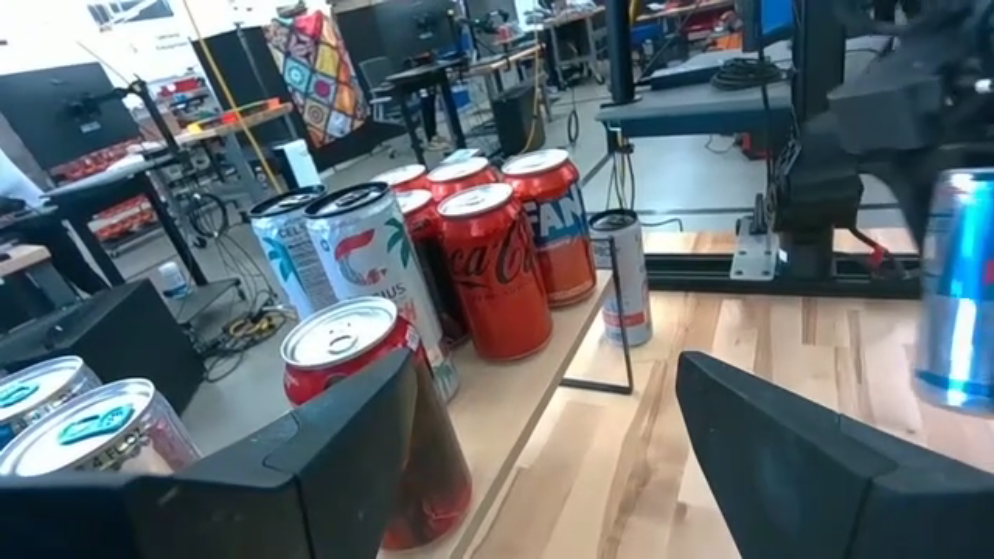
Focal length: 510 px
If the photo is rotated 90 degrees clockwise, which ends up farther right: the red Coca-Cola can at (488, 243) or the blue can at (954, 359)?
the red Coca-Cola can
After a 180-degree roll of the camera about its lens axis, is the red Coca-Cola can at (488, 243) pictured to the right or left of the blue can at (954, 359)?
right
If the photo were cut along a vertical line running between the red Coca-Cola can at (488, 243) and the blue can at (954, 359), which piece would hold the blue can at (954, 359), the left or right one?
right
